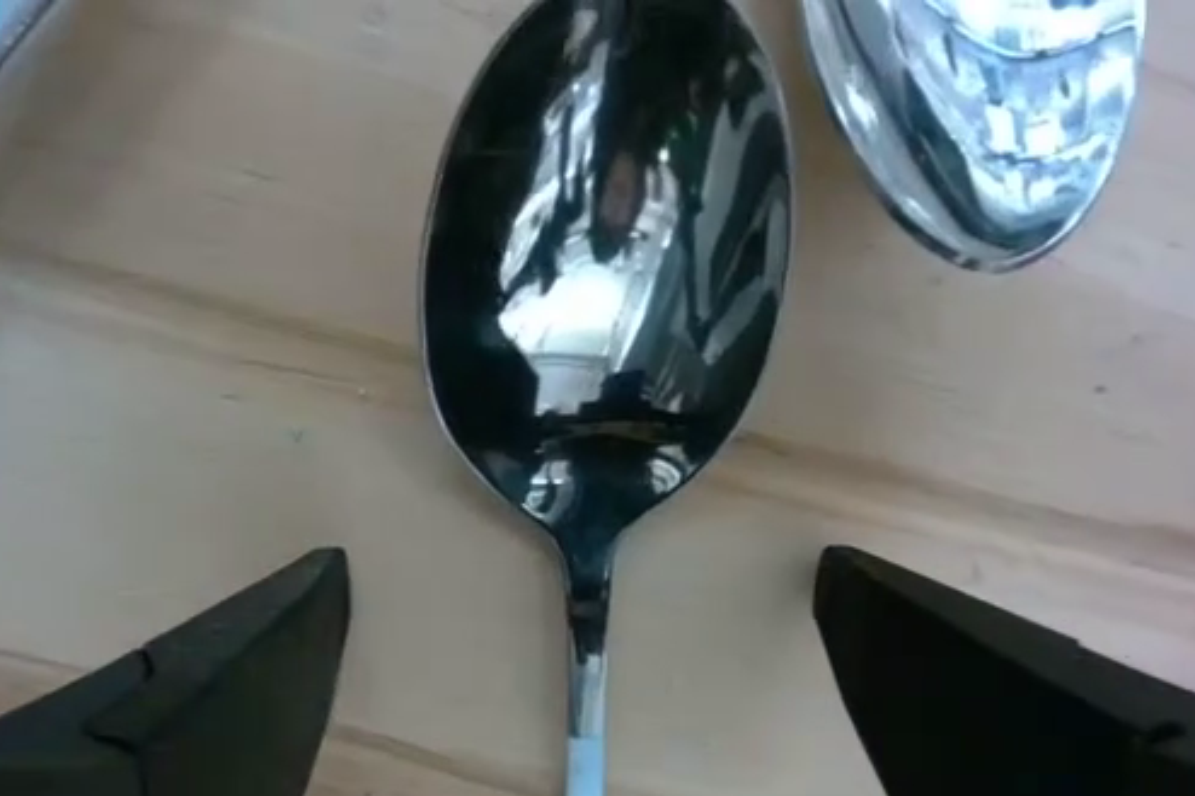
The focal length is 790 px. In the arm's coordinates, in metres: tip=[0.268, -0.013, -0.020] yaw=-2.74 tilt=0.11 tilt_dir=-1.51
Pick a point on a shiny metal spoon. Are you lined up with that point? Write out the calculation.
Shiny metal spoon: pixel (980, 85)
Spot straight below the gripper: (584, 579)
Error right in the image ≈ 0.037 m
Error up in the image ≈ 0.061 m
Image right, in the arm's axes = (cos(yaw), sin(yaw)) = (cos(-2.74), sin(-2.74)) = (-0.920, -0.391)
Image up, in the arm's axes = (-sin(yaw), cos(yaw)) = (0.391, -0.920)
Move = error right × image right + error up × image up = 0.037 × (-0.920, -0.391) + 0.061 × (0.391, -0.920) = (-0.010, -0.071) m
Goal = tip + move = (0.268, -0.013) + (-0.010, -0.071) = (0.258, -0.084) m
Distance to move = √((-0.010)² + (-0.071)²) = 0.072 m
Lined up (within 0.02 m)? 0.072 ≥ 0.02, so no
